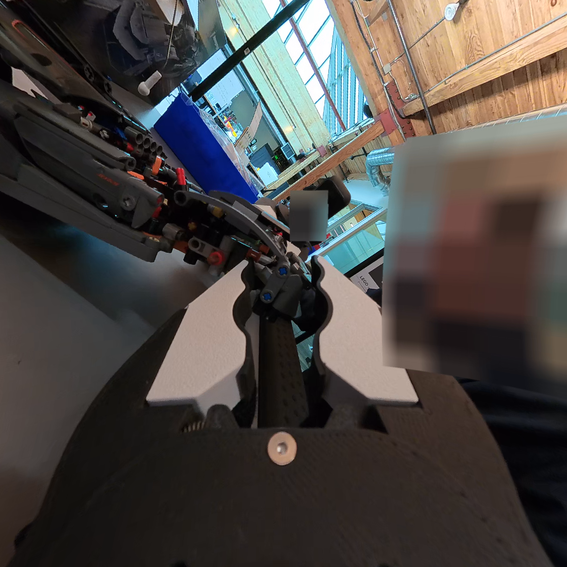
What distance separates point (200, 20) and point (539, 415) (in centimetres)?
87.3

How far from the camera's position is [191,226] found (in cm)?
15.4

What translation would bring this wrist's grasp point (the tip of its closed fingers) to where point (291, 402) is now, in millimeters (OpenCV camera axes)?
(10, 165, 148)

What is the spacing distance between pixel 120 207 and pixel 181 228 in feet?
0.111

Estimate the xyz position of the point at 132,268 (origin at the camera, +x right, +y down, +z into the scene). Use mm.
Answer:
(-140, -14, 220)

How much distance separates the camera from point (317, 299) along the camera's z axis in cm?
10.7

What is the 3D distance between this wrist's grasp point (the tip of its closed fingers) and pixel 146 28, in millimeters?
570

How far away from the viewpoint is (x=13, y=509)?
89 millimetres

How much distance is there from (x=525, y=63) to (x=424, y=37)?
1.516 meters

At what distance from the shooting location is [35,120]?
11.4 centimetres

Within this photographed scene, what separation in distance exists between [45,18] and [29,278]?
1.427 ft

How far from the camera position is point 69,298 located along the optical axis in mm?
153

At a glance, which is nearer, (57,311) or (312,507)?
(312,507)

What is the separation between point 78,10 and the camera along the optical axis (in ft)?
1.077

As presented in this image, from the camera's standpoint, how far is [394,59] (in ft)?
11.214

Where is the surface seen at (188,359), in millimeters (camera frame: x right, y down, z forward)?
(-29, 23, 72)

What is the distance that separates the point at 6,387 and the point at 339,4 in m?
5.097

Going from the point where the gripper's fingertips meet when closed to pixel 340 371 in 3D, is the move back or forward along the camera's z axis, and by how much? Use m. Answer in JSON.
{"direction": "back", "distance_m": 0.083}

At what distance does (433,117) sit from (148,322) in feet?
15.230

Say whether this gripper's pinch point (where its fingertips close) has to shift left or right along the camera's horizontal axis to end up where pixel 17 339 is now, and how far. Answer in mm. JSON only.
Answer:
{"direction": "left", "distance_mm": 133}

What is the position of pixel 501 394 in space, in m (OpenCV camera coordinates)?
(0.282, 0.144, 0.307)

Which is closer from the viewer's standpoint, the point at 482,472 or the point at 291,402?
the point at 482,472

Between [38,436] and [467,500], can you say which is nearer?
[467,500]

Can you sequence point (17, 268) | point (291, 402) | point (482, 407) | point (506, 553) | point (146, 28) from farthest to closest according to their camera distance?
point (146, 28), point (482, 407), point (291, 402), point (17, 268), point (506, 553)

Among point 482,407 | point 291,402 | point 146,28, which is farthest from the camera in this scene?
point 146,28

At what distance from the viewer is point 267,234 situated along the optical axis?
0.144 m

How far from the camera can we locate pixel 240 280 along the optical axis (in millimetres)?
108
